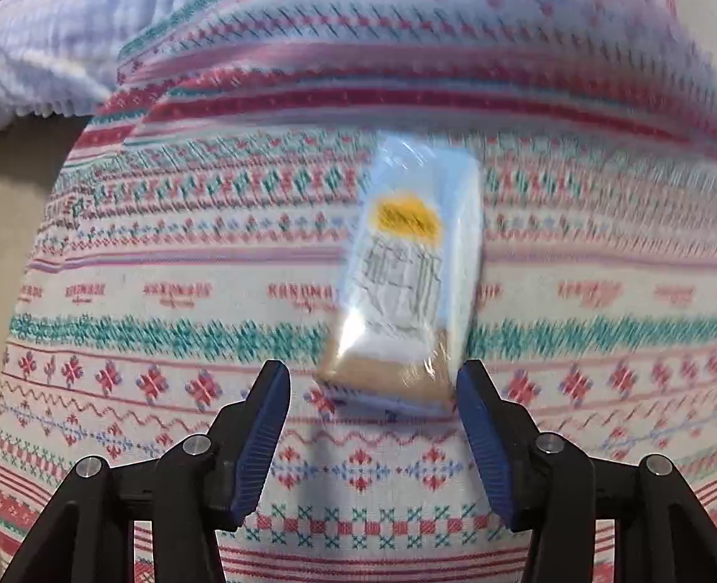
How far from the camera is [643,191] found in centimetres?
20.4

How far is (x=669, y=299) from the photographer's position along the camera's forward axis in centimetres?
17.4

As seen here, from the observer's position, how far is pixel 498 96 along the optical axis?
0.210m

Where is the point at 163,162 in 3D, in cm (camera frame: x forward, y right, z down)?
(22.2, -12.9, -8.3)

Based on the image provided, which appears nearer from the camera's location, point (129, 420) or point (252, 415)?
point (252, 415)

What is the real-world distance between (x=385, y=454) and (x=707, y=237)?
0.866 feet

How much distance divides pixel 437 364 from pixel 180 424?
120 mm

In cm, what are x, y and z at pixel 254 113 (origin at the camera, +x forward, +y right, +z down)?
(23.1, -7.0, -11.7)

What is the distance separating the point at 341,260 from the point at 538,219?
4.35 inches

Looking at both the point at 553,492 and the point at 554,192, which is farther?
the point at 554,192

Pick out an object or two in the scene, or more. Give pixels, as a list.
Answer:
- small pale blue packet (410, 280)

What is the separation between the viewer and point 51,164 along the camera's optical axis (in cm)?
70.8

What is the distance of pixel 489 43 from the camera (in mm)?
175

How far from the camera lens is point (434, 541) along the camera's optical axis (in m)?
0.133

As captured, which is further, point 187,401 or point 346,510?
point 187,401

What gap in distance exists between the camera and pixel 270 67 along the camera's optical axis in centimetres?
20.1

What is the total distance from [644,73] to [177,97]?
1.055 ft

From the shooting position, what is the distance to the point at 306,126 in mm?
226
